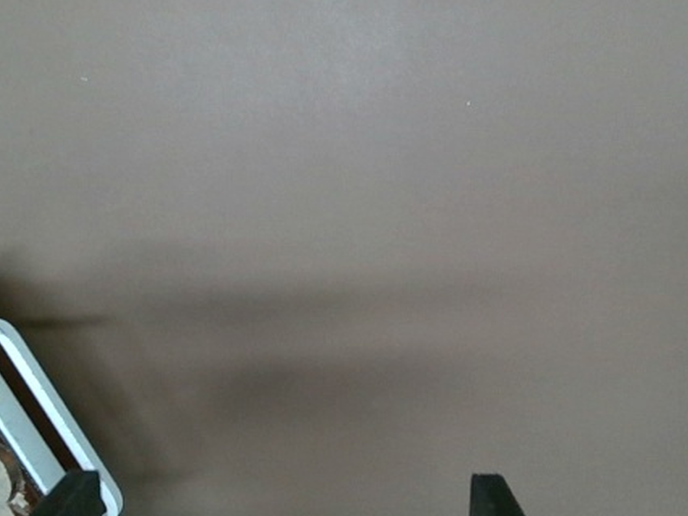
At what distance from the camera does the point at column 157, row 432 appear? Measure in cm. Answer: about 58.8 centimeters
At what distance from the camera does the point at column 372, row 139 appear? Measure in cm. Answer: about 53.5 centimeters
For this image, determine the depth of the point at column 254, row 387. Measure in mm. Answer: about 581 millimeters
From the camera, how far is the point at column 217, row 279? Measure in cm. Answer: about 55.6 centimeters
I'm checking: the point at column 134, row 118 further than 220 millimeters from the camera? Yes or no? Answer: yes
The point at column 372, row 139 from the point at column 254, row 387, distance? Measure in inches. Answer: about 9.8 inches
